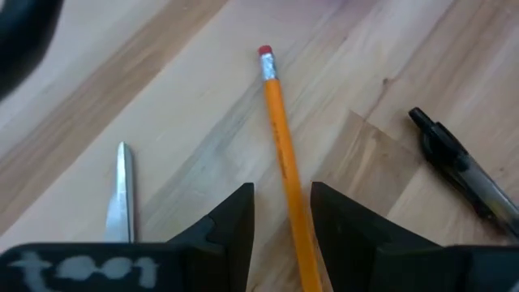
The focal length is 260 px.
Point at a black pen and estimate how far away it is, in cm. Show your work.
Pixel: (458, 165)
Endpoints: (452, 185), (477, 163)
Apparent span = √((477 − 452)² + (185 − 163)²) = 33 px
Actual span ≈ 1.3 cm
Depth = focal length × actual span / apparent span = 260 × 1.3 / 33 = 10.2 cm
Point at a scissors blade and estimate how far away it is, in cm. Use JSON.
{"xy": [122, 191], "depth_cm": 11.6}
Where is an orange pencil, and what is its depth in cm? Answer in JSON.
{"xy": [279, 139], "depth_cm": 11.9}
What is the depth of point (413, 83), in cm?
12.7
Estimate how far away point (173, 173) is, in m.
0.12
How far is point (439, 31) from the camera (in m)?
0.13
